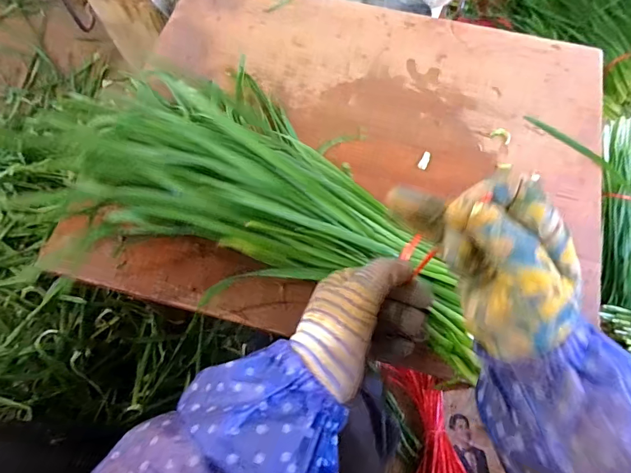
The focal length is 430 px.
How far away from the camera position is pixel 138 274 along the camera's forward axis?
45.1 centimetres

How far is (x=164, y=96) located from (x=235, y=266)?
23.1 cm

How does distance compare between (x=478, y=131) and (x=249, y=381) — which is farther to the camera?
(x=478, y=131)

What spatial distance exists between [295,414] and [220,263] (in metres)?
0.234

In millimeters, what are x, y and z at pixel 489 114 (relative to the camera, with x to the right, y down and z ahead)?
(216, -152, 533)

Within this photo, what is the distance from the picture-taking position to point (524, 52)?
0.569 m

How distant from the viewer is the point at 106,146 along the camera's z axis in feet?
1.196

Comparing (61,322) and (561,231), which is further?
(61,322)

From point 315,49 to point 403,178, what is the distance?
0.221 metres

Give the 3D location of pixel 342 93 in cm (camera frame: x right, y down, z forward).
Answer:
(3.4, -18.2, 54.6)

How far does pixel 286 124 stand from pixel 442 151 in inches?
7.49

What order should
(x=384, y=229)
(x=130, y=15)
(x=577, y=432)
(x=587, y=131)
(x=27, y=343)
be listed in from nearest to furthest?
1. (x=577, y=432)
2. (x=384, y=229)
3. (x=587, y=131)
4. (x=27, y=343)
5. (x=130, y=15)

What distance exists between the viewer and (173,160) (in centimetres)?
34.9

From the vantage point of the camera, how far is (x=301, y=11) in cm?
59.9

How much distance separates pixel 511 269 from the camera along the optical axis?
0.730ft

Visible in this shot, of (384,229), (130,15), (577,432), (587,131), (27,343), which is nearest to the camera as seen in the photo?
(577,432)

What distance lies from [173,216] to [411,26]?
439 millimetres

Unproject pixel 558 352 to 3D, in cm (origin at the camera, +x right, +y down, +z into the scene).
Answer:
(13.2, 6.3, 23.3)

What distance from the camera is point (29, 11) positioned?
1040mm

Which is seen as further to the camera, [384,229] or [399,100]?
[399,100]

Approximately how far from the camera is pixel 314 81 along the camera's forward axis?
55.2 centimetres

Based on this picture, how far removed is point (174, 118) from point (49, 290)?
1.257 feet

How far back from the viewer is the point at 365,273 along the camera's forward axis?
0.308 meters
